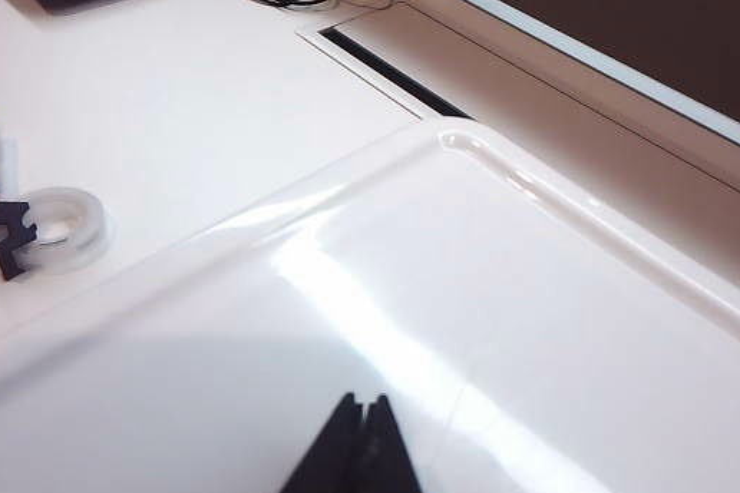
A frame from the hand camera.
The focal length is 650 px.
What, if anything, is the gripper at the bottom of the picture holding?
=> The gripper isn't holding anything.
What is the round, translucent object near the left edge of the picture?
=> It looks like a roll of clear tape.
How far laterally do the gripper fingers have to travel to be aligned with the point located at x=13, y=228, in cm? Count left as positive.
=> 19.5
Along the approach vector, what's the offset from the TCP to the point located at x=13, y=228, in cm?
=> 18.8
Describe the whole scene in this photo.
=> A shiny white tray with a raised rim lies on a pale desk, with black gripper fingers pointing over it from the bottom of the picture. To the left of the tray are a translucent ring-shaped roll and a small black object. Some dark cables are at the top, and a dark panel with a light edge fills the upper right corner.
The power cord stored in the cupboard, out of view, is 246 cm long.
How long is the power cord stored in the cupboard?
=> The power cord is 246 cm long.
